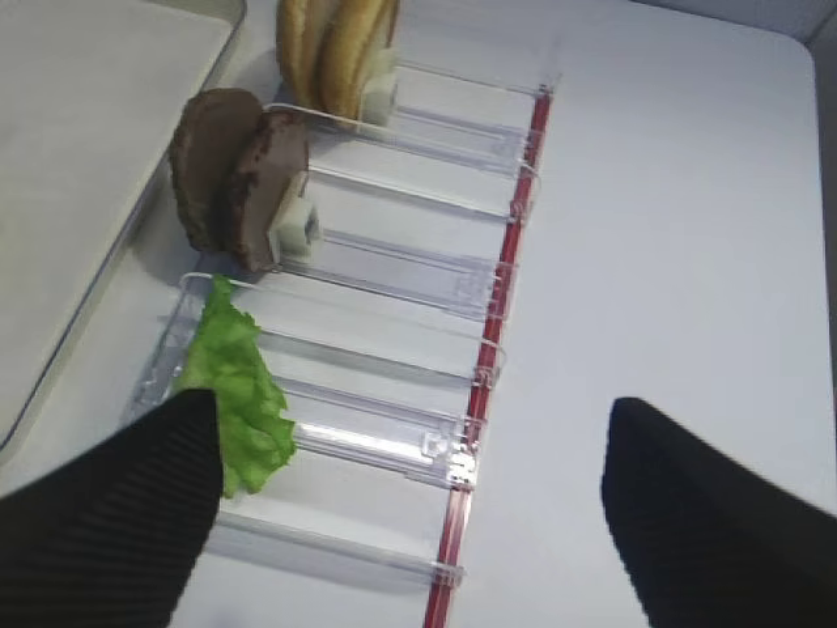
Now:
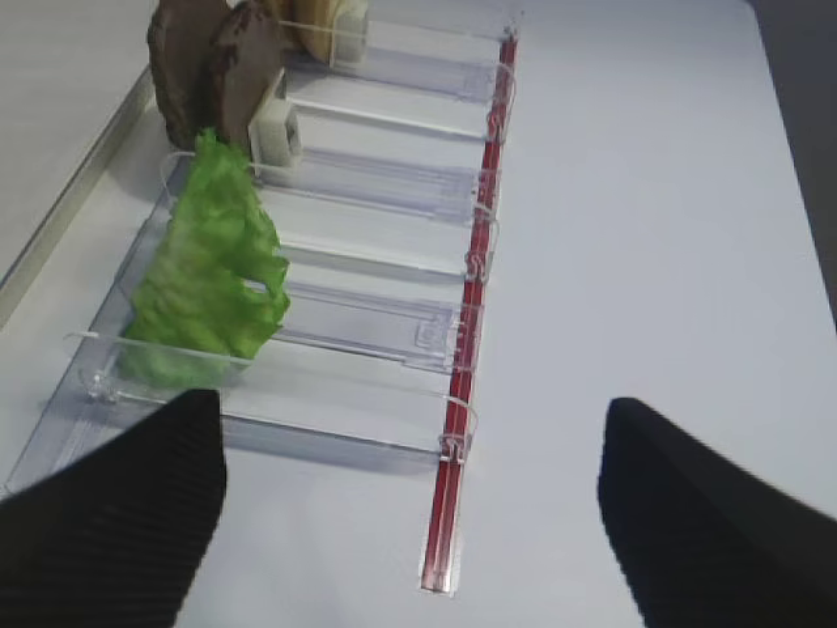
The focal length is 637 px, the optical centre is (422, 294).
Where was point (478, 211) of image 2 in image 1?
[491, 308]
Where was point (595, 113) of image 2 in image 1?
[624, 190]
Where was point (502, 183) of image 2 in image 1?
[519, 276]
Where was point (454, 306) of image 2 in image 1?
[458, 417]
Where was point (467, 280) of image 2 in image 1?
[474, 386]
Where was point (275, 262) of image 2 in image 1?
[280, 422]
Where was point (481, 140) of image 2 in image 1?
[503, 220]
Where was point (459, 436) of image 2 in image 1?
[451, 558]
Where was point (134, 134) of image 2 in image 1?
[160, 205]
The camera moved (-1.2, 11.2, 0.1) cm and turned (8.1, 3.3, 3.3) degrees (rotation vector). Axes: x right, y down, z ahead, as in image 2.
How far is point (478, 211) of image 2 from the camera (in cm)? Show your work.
Match in image 1: (491, 308)
Lens distortion: small
With the camera's turn undone = (491, 308) rotated by (-8.1, -3.3, -3.3) degrees = (458, 396)
Shift in y = 396 - 211 = 185 px
Pixels from centre = 396 - 294 = 102 px
Depth = (focal length * move down - pixels from centre * move ahead) / shift = (637 * 11.2 - 102 * 0.1) / 185 = (7134.4 - 10.2) / 185 = 7124.2 / 185 = 38.5 cm
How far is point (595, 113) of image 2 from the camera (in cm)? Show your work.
Match in image 1: (624, 190)
Lens distortion: small
With the camera's turn undone = (624, 190) rotated by (-8.1, -3.3, -3.3) degrees = (578, 272)
Shift in y = 272 - 113 = 159 px
Pixels from centre = 272 - 294 = -22 px
Depth = (focal length * move down - pixels from centre * move ahead) / shift = (637 * 11.2 - (-22) * 0.1) / 159 = (7134.4 - (-2.2)) / 159 = 7136.6 / 159 = 44.9 cm
